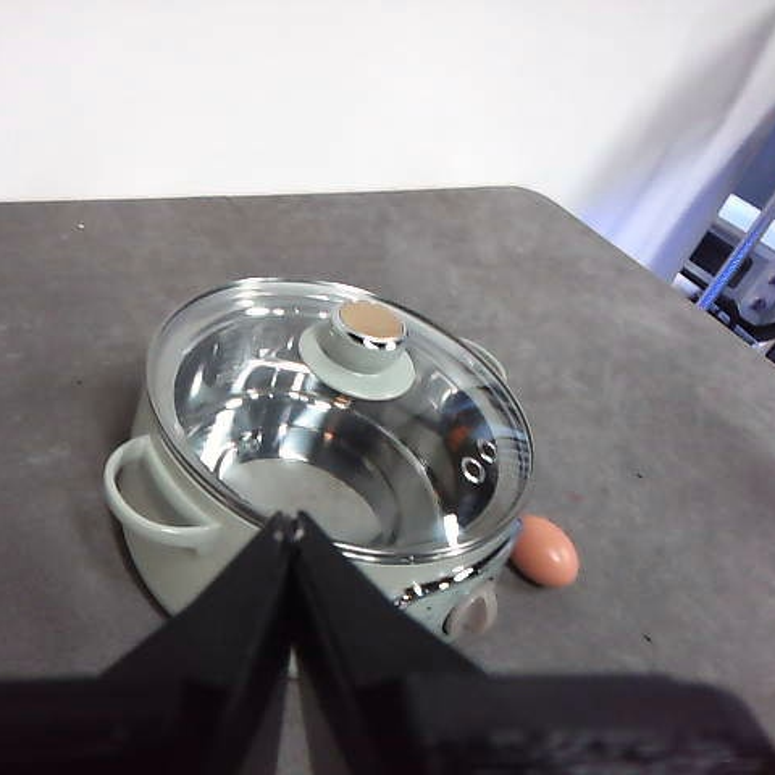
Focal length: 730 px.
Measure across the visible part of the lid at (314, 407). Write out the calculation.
True span ≈ 23.6 cm
Edge pixels: (149, 350), (527, 482)
Span in pixels = sqrt((527 - 149)^2 + (482 - 350)^2) = 400 px
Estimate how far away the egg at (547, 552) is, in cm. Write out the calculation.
True span ≈ 4.8 cm
Edge pixels: (538, 586), (556, 524)
Span in pixels = sqrt((556 - 538)^2 + (586 - 524)^2) = 65 px
Distance from the camera = focal length * true span / span in pixels = 730 * 4.8 / 65 = 53.9 cm
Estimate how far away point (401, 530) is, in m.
0.52
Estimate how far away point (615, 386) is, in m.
0.79
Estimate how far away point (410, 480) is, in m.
0.54
